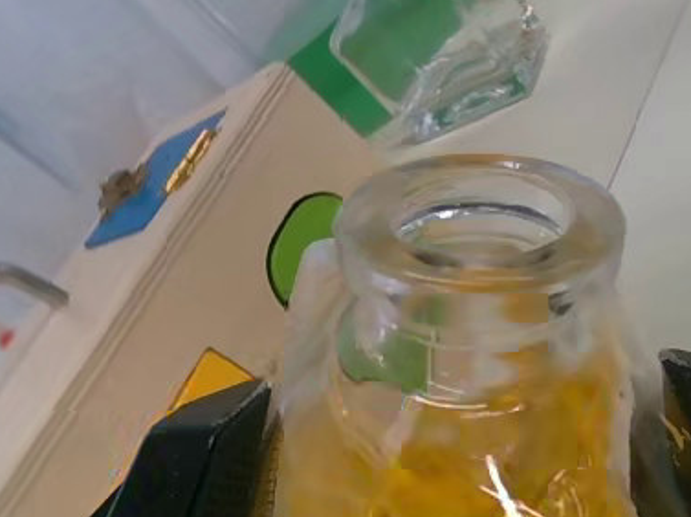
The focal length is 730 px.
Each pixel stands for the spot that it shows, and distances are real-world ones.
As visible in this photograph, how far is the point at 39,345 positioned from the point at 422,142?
26.3cm

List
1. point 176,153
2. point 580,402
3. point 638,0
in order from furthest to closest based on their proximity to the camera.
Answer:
point 638,0
point 176,153
point 580,402

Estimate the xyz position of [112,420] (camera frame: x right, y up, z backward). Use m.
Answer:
(-0.071, -0.050, -0.224)

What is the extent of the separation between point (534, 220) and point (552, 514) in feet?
0.126

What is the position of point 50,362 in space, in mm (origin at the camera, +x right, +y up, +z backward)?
(-98, -35, -245)

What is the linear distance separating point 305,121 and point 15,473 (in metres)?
0.150

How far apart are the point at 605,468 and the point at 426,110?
1.217 ft

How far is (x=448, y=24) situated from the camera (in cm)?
38.8

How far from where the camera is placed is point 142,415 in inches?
9.00

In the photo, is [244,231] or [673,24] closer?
[244,231]

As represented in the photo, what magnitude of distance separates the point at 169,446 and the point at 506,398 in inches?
1.53

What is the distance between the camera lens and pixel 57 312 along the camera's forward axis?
0.909ft

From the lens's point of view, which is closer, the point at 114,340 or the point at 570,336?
the point at 570,336

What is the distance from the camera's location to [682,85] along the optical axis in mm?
305

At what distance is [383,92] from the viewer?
1.443 ft

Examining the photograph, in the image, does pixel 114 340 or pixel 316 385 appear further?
pixel 114 340

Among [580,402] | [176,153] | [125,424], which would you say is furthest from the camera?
[176,153]

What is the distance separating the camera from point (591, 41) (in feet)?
1.270

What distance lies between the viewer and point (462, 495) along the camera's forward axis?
0.078 meters

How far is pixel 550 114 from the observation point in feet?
1.221

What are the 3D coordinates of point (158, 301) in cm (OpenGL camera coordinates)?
(-6.0, -1.4, -23.6)

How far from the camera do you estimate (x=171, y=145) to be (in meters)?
0.310

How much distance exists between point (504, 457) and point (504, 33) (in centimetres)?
34.7
